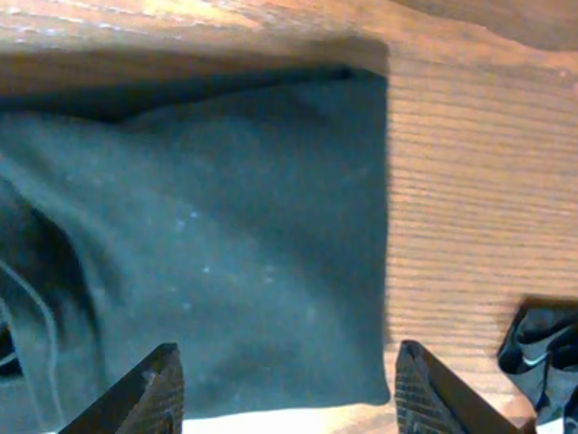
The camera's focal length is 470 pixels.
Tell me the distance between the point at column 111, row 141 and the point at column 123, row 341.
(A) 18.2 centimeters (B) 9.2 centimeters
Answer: B
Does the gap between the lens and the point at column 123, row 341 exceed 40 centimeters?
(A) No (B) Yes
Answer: A
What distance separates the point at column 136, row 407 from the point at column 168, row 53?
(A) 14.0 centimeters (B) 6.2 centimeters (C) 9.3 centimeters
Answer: A
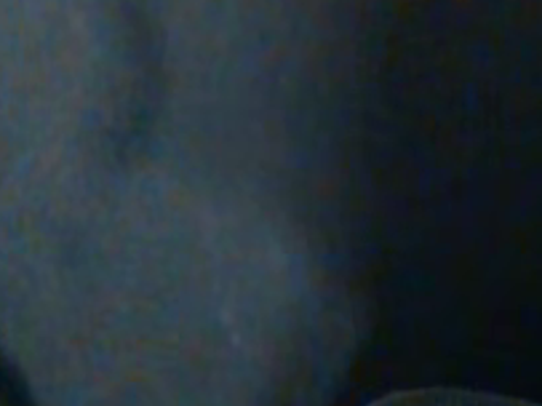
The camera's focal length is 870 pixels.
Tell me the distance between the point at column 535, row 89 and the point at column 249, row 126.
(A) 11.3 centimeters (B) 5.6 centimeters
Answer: B
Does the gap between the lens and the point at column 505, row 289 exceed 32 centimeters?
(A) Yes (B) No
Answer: B
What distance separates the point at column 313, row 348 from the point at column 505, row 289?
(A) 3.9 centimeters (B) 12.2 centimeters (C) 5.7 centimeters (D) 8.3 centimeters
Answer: A
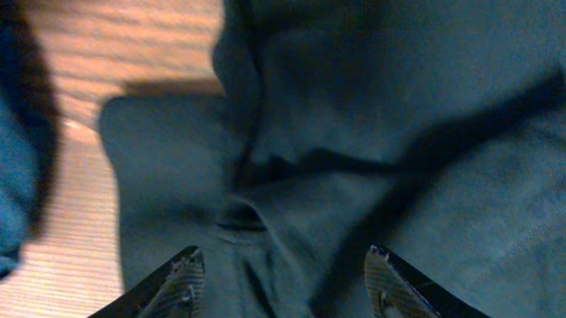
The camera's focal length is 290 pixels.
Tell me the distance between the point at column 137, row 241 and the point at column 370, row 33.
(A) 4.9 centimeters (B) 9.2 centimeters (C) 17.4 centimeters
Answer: C
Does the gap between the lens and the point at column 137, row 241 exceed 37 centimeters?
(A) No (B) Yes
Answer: A
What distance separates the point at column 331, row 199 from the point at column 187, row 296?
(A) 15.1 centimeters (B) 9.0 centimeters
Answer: B
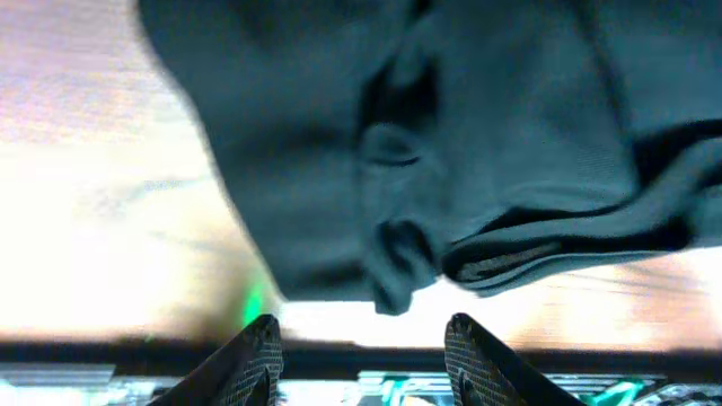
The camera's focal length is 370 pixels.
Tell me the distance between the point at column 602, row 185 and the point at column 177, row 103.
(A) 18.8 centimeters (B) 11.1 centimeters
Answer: A
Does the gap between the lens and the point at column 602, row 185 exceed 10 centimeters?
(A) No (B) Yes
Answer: B
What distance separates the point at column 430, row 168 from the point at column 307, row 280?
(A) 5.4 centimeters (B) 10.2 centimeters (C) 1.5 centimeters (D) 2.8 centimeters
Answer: B
